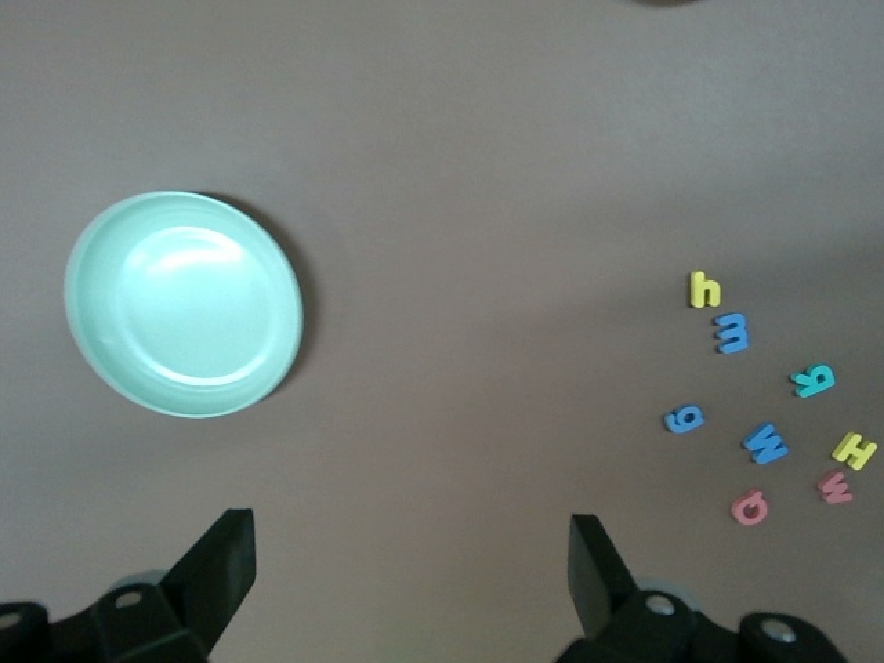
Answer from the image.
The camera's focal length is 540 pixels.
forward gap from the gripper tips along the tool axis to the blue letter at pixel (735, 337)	34.3 cm
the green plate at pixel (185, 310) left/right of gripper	left
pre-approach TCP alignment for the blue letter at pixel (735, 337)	28.2 cm to the right, then 3.2 cm up
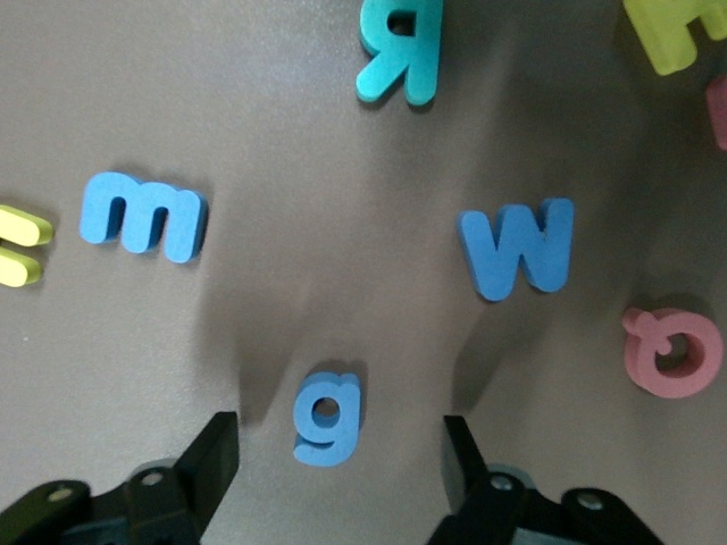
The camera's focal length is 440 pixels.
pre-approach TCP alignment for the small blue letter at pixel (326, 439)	0.4 cm to the left, then 0.5 cm up
